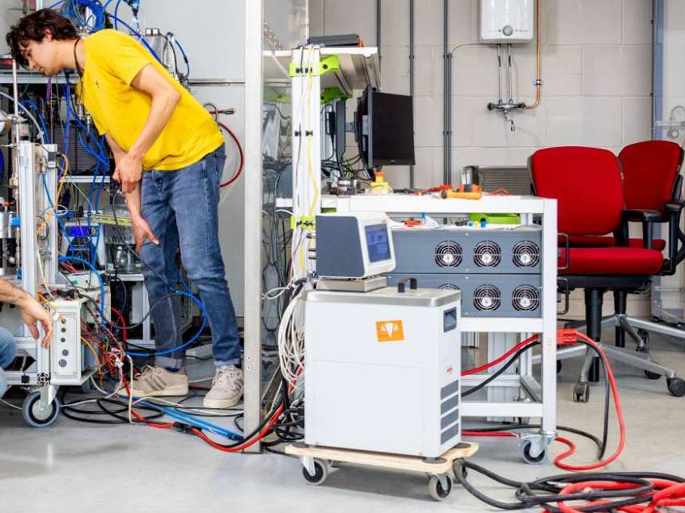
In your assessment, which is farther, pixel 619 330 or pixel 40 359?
pixel 619 330

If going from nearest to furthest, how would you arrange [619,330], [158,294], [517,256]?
1. [517,256]
2. [158,294]
3. [619,330]

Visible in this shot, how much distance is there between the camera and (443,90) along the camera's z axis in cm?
644

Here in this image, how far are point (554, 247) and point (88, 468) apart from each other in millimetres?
1479

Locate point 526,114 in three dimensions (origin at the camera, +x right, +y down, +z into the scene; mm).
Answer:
(1037, -815, 6481)

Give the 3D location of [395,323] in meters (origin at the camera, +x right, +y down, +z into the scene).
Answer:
(0.13, 0.17, 2.84)

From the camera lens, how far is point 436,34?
6.44 meters

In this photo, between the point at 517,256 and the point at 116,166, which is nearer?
the point at 517,256

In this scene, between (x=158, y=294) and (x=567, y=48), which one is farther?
(x=567, y=48)

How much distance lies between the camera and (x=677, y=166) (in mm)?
5202

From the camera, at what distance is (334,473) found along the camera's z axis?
307 cm

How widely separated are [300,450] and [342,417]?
14 centimetres

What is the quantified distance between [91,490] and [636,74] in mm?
4672

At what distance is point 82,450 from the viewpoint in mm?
3210

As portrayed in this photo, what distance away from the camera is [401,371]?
2.86m

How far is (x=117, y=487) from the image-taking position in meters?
2.83

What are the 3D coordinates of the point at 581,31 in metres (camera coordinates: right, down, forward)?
(1.34, -1.28, 6.50)

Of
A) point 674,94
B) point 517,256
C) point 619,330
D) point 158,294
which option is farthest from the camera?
point 674,94

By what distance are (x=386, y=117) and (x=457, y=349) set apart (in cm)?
152

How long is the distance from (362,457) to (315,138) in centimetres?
108

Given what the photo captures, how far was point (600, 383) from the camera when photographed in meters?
4.72

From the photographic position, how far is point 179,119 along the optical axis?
3.77m

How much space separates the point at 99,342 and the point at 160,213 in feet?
1.77
